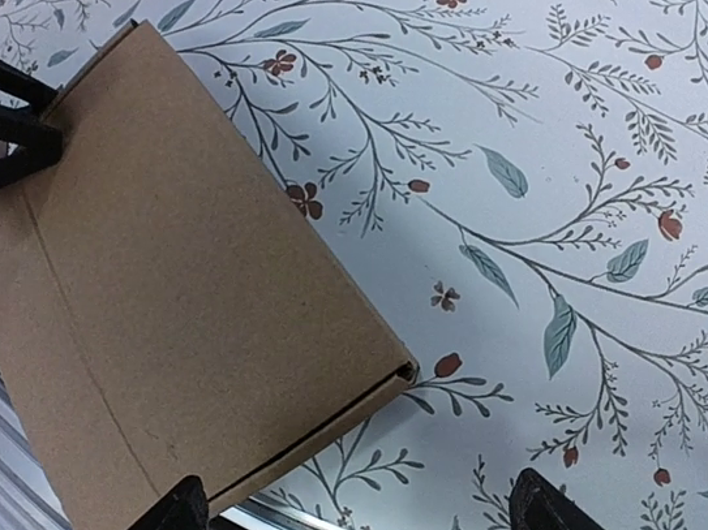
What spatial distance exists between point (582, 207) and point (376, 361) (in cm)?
10.5

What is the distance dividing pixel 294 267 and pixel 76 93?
5.12 inches

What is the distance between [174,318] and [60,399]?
62 mm

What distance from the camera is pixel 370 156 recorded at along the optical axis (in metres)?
0.179

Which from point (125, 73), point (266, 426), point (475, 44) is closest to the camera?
point (266, 426)

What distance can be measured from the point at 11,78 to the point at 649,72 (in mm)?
284

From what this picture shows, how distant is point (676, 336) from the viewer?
0.143 m

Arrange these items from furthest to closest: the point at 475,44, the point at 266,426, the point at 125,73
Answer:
the point at 475,44, the point at 125,73, the point at 266,426

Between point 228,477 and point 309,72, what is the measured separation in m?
0.170

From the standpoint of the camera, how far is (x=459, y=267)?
0.165 meters

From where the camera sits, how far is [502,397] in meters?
0.154

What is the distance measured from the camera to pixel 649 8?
163mm

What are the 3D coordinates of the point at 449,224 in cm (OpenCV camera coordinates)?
(3.7, -1.6, 16.8)

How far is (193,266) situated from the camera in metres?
0.132

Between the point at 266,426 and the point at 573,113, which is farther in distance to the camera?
the point at 573,113

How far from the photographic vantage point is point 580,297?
0.154m

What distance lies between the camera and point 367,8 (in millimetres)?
192

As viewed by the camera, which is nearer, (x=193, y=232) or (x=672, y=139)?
(x=193, y=232)

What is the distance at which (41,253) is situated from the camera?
0.145 m

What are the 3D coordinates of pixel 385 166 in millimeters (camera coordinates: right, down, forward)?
(13, -40, 177)

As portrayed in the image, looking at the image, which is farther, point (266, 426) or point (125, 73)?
point (125, 73)

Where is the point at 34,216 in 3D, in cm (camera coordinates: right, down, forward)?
(-13.0, -2.0, 14.9)

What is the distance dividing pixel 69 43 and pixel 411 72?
24.1 centimetres
